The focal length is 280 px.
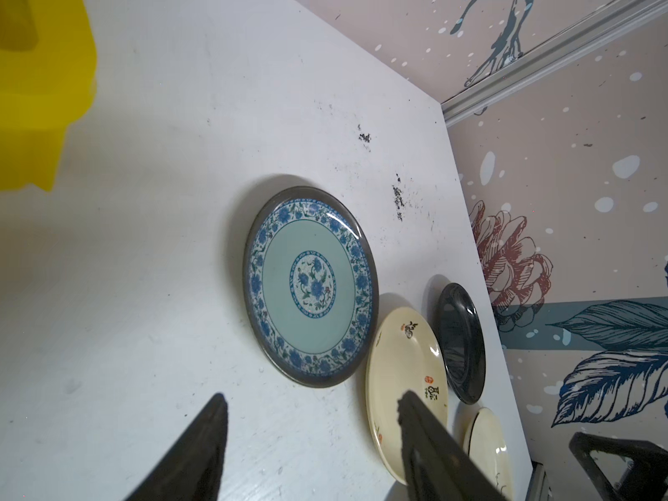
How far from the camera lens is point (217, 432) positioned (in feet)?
0.284

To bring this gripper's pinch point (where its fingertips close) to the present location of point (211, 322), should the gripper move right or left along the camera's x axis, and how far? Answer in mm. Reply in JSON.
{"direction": "left", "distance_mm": 71}

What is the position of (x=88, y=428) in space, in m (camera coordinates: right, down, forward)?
(-0.115, 0.077, 0.124)

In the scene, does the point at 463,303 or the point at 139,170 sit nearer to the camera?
the point at 139,170

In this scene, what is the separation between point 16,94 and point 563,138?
71.4cm

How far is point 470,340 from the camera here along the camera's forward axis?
1.487 ft

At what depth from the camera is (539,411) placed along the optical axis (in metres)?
0.612

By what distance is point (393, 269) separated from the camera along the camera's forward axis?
13.88 inches

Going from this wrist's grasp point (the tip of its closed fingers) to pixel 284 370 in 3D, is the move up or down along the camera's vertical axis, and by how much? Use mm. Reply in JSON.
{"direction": "down", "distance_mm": 27}

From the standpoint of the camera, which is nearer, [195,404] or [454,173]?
[195,404]

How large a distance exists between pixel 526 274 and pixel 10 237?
0.725m

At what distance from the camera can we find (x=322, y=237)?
0.872ft

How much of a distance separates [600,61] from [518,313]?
1.457 ft

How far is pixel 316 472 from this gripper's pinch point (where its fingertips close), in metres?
0.158

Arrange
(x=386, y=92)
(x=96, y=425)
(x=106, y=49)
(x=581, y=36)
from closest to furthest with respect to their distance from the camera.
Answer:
(x=96, y=425), (x=106, y=49), (x=386, y=92), (x=581, y=36)

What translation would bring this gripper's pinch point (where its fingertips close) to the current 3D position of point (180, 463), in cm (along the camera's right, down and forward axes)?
(-2.7, -0.3, -3.1)

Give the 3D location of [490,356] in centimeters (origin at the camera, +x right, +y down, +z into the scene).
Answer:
(27.4, 17.5, 52.8)

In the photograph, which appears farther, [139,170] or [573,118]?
[573,118]

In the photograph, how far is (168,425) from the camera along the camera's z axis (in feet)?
0.484

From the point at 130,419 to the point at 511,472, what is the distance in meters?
0.529

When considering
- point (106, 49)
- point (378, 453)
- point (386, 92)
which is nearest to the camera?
point (106, 49)

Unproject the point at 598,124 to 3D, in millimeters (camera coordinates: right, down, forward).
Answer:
(452, -204, 518)

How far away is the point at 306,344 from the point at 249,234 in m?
0.095

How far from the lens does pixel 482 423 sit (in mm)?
409

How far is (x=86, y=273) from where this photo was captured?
0.436 feet

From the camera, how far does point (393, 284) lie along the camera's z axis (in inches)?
13.63

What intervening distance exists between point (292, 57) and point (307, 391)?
11.81 inches
